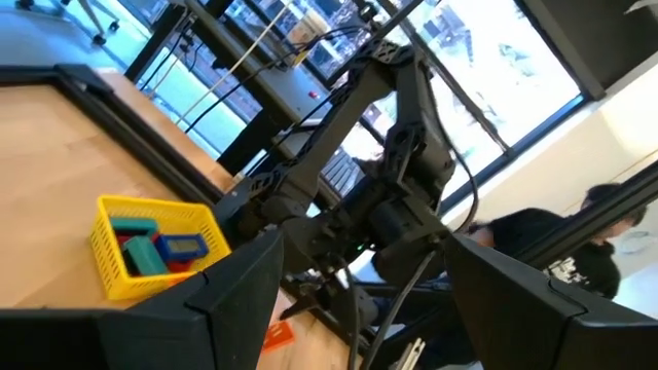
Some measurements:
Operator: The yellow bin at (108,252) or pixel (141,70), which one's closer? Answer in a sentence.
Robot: Comparing how far pixel (141,70) and the yellow bin at (108,252) are from the camera, the nearer is the yellow bin at (108,252).
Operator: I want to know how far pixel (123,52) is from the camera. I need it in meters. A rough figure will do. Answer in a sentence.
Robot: The camera depth at pixel (123,52) is 2.4 m.
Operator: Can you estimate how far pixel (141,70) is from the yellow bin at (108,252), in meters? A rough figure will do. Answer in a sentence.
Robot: The straight-line distance between the yellow bin at (108,252) and pixel (141,70) is 2.0 m.
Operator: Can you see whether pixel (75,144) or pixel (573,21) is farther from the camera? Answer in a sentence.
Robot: In this photo, of pixel (75,144) and pixel (573,21), the more distant one is pixel (573,21).
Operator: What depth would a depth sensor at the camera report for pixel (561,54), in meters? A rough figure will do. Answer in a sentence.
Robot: Along the camera's viewing axis, pixel (561,54) is 2.9 m out.
